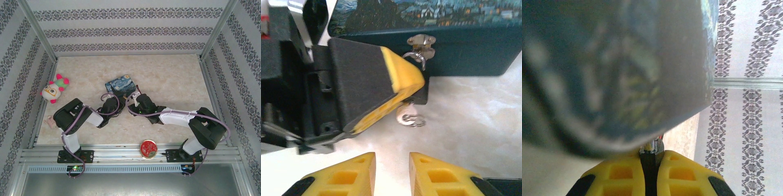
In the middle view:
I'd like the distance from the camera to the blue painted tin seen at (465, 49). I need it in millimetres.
130 millimetres
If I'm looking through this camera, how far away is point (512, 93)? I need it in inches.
6.2 inches
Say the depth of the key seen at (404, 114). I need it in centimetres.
12.6 centimetres
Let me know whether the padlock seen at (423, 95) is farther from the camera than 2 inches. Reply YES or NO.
YES
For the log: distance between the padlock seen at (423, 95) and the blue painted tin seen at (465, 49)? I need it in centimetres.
5.2 centimetres
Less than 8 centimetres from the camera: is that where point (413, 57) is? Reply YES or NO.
NO
